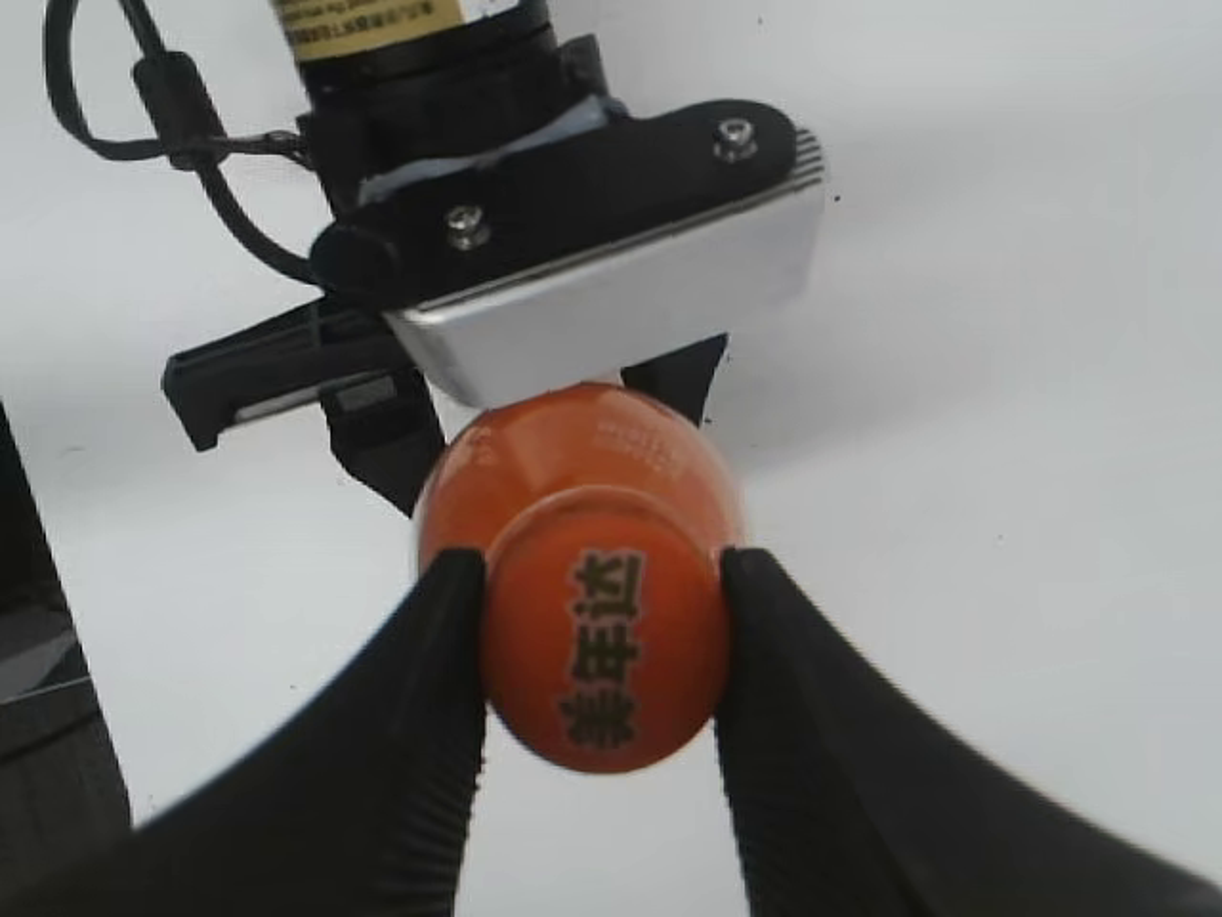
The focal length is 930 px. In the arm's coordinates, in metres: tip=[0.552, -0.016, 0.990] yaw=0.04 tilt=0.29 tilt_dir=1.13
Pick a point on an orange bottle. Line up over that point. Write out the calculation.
Orange bottle: pixel (596, 501)
Going straight down, the gripper lands at: (607, 620)
Gap right in the picture ≈ 0.000 m
Gap up in the picture ≈ 0.015 m
Picture right, in the arm's axes = (cos(yaw), sin(yaw)) = (cos(0.04), sin(0.04)) = (0.999, 0.040)
Picture up, in the arm's axes = (-sin(yaw), cos(yaw)) = (-0.040, 0.999)
Move = gap right × picture right + gap up × picture up = 0.000 × (0.999, 0.040) + 0.015 × (-0.040, 0.999) = (-0.001, 0.015) m
Target = tip + move = (0.552, -0.016) + (-0.001, 0.015) = (0.551, -0.001) m
Length of the move = √((-0.001)² + 0.015²) = 0.015 m
Lined up already (within 0.02 m)? 0.015 < 0.02, so yes
